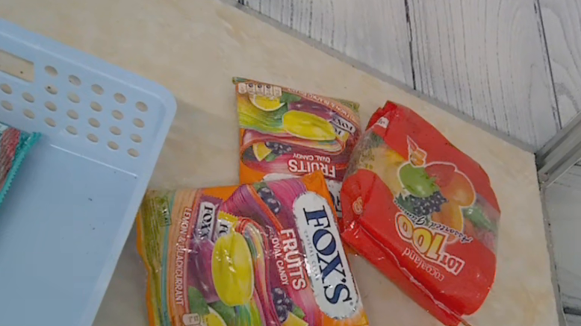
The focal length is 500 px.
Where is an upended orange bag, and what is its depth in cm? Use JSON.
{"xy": [418, 198], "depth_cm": 41.9}
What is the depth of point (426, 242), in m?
0.399
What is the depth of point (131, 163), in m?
0.376
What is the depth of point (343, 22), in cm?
56.3
